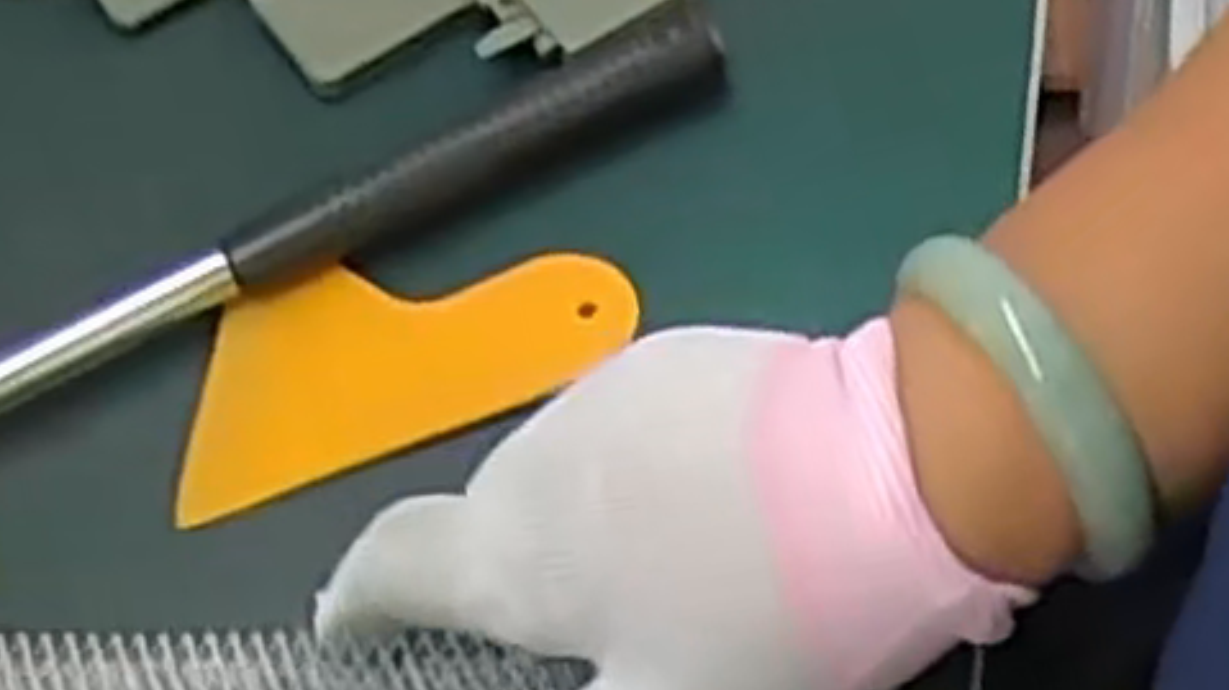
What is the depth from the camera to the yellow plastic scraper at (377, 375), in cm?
43.8
